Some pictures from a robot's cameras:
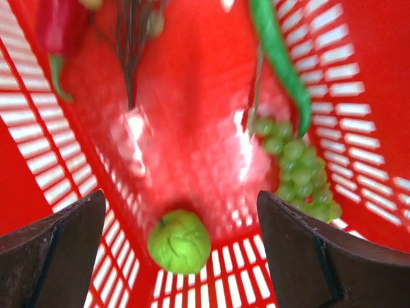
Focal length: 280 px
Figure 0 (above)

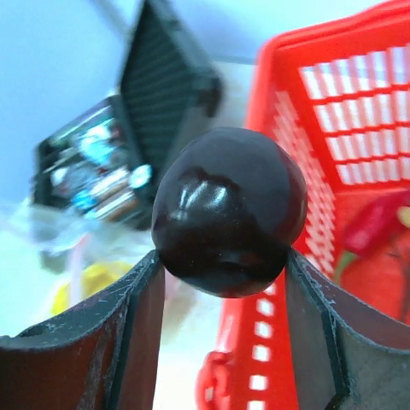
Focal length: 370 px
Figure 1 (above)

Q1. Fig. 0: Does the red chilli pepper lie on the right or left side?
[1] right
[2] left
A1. [2] left

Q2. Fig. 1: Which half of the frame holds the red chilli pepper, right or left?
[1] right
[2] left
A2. [1] right

